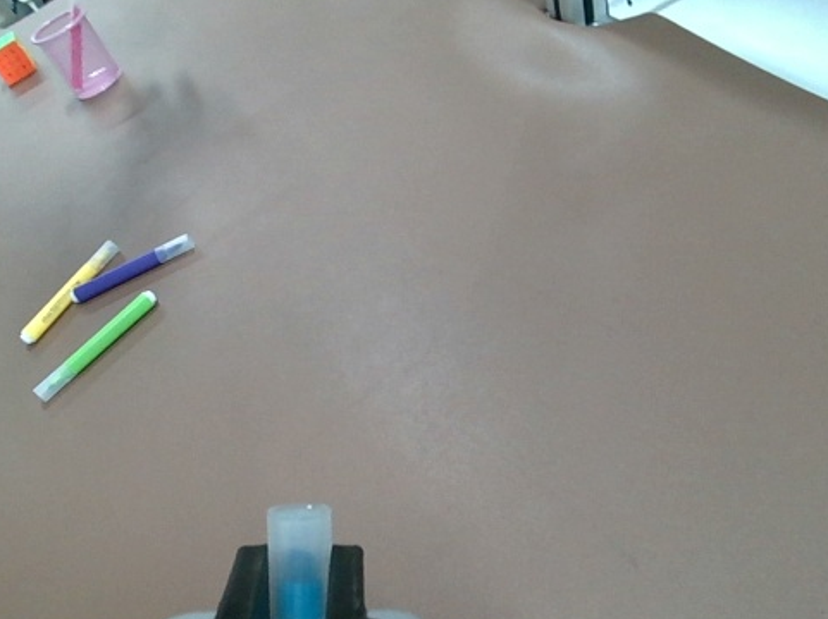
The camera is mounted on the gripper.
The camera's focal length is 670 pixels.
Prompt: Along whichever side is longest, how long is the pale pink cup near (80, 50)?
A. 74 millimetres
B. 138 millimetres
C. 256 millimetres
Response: B

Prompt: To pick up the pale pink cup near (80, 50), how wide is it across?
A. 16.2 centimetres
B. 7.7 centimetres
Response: B

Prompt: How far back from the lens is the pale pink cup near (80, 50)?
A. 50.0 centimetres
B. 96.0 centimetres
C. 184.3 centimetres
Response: B

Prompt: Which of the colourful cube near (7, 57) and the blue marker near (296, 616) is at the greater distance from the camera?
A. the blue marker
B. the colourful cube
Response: B

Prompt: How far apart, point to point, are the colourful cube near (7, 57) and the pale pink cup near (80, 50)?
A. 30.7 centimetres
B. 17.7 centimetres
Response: A

